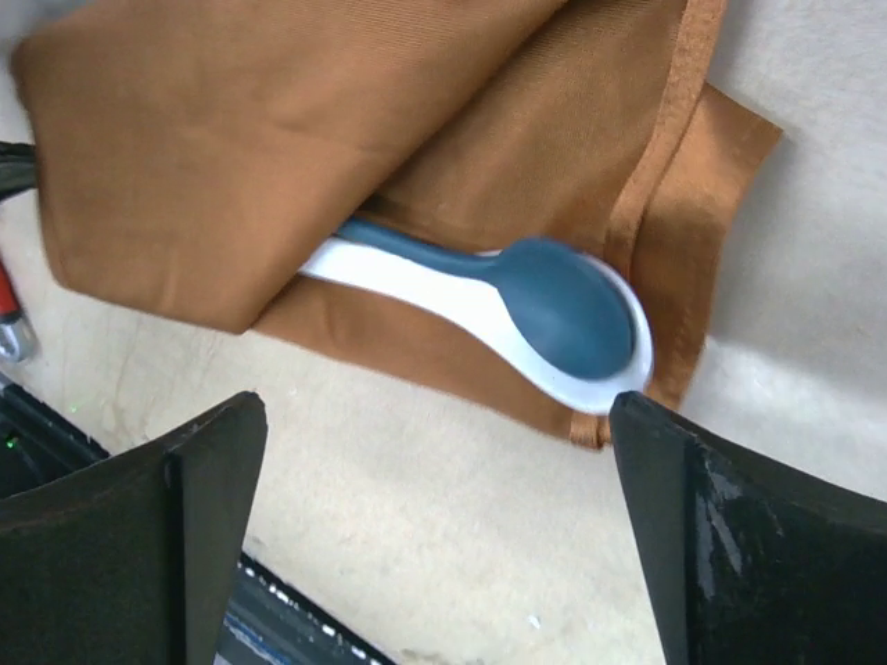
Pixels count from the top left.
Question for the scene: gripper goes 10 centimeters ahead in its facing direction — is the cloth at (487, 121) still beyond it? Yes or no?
no
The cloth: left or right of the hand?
right
